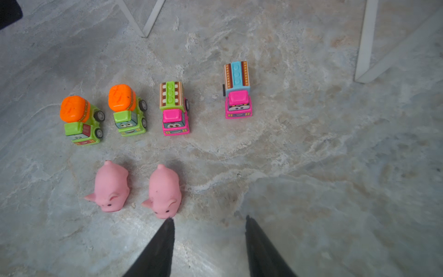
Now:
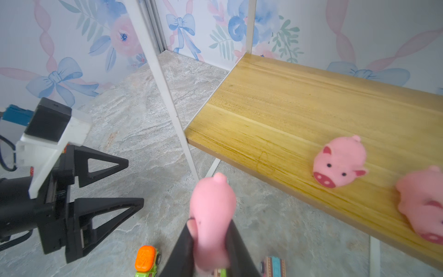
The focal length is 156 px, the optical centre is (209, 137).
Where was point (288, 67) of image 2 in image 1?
out of view
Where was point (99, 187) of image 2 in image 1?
[15, 72]
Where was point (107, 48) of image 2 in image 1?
out of view
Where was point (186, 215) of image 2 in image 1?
[128, 69]
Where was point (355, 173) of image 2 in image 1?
out of view
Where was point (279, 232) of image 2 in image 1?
[247, 54]
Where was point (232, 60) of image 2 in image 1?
out of view
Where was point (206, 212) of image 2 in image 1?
moved
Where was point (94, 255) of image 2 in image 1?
[30, 134]
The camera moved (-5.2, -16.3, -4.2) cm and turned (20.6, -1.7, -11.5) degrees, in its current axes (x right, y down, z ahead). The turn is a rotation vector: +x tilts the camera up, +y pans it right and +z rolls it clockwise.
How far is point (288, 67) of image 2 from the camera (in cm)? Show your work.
Match in image 1: out of view, so can't triangulate
Depth by eye ≈ 24.7 cm
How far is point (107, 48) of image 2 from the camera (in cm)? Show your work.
Match in image 1: out of view, so can't triangulate
Depth by eye ≈ 54.4 cm
